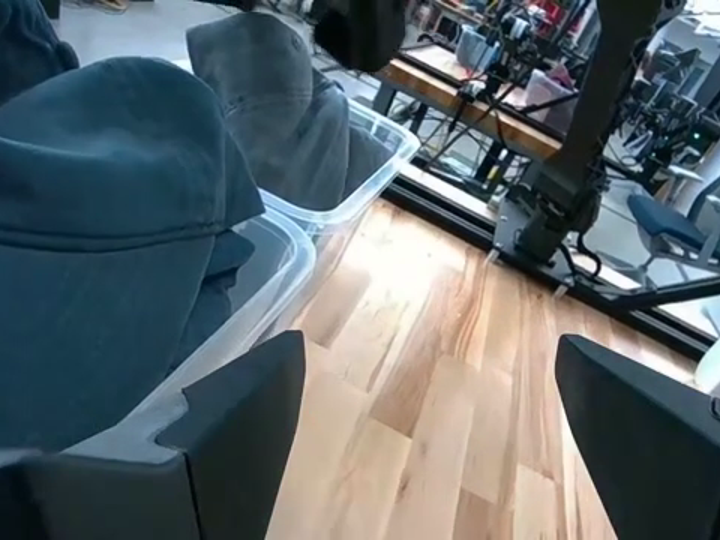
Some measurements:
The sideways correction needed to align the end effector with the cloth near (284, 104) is 8 cm left.
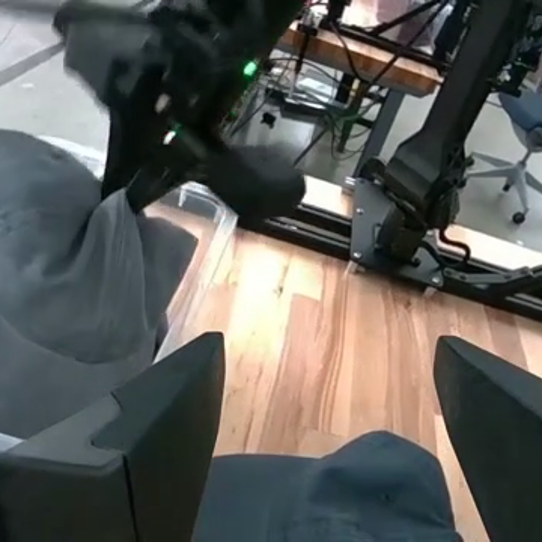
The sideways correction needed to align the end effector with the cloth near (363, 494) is 4 cm right.
